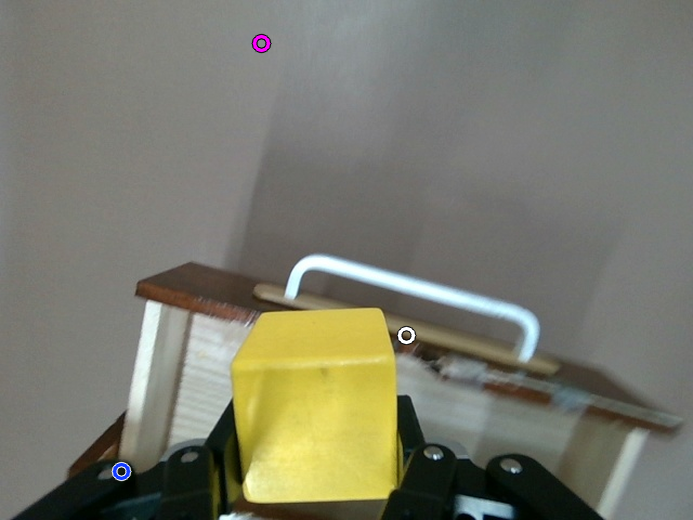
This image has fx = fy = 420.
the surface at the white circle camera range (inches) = 10.3
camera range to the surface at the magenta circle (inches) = 14.9
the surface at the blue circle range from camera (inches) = 4.2
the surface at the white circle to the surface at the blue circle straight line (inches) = 7.1
